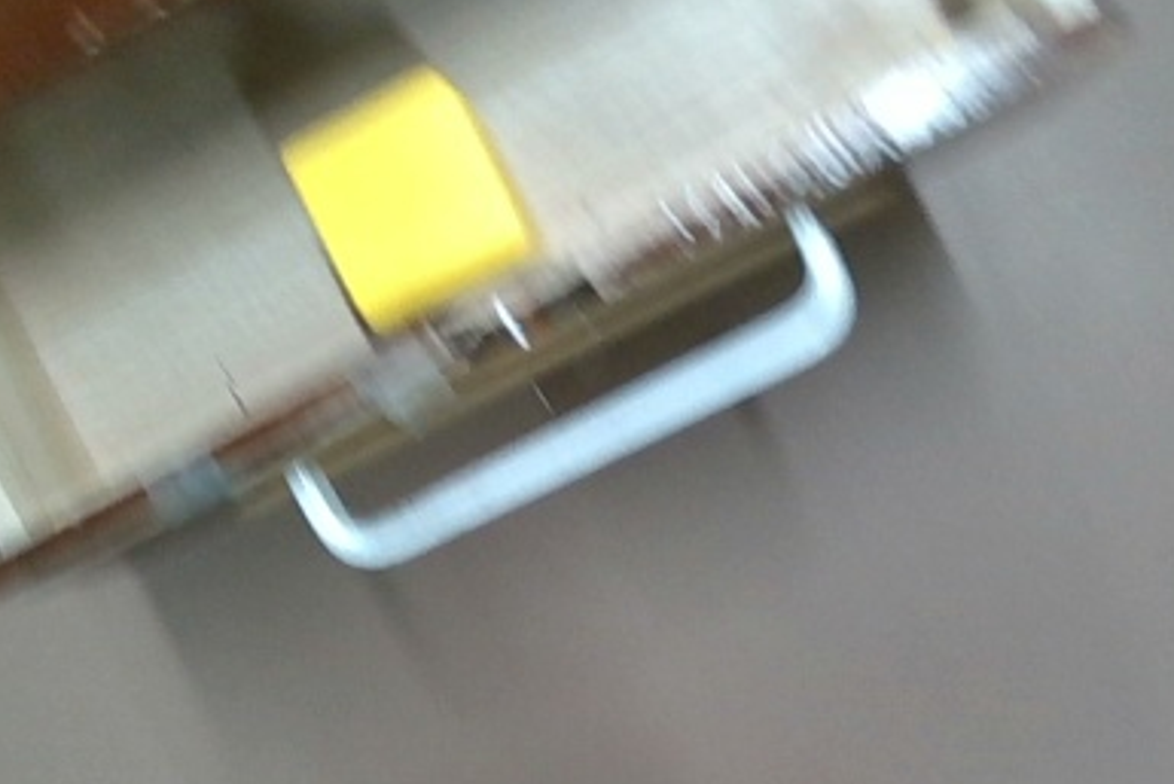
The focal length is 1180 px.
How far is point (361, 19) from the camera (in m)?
0.35
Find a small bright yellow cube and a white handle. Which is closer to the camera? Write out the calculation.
Small bright yellow cube: pixel (404, 184), depth ≈ 30.8 cm
White handle: pixel (803, 330), depth ≈ 34.2 cm
Depths: 30.8 < 34.2
Closer to the camera: small bright yellow cube
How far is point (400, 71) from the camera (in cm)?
34.8
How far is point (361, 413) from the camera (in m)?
0.31
